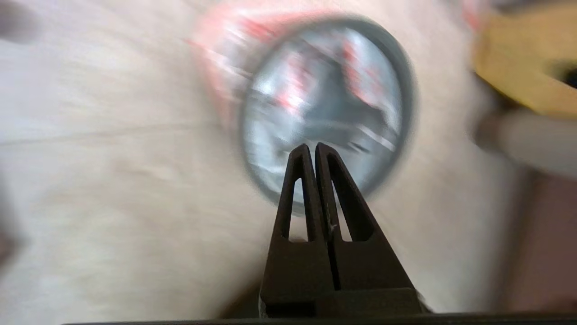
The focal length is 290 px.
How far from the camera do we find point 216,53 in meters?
0.330

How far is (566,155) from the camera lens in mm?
679

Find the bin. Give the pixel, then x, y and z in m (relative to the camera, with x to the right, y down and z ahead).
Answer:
(407, 81), at (0.161, -0.115, 0.391)

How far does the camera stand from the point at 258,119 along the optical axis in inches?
13.58

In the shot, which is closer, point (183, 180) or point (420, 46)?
point (183, 180)

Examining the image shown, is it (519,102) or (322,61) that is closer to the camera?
(322,61)

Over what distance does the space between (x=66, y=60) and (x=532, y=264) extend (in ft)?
5.028

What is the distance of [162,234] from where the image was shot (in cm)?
61.9

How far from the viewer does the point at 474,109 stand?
2.806 feet

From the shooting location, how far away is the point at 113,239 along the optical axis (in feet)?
1.923

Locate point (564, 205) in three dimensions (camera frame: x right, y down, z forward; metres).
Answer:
(0.940, 0.131, 0.980)

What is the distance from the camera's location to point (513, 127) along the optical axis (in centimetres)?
77.4

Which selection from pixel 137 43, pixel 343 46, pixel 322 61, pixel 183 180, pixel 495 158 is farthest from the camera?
pixel 495 158

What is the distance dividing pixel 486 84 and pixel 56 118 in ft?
3.444

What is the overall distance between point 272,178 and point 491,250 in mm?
1132

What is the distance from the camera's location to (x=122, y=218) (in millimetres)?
580

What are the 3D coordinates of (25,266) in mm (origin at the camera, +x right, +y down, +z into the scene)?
(-494, 188, 545)

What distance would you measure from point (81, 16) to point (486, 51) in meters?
0.898
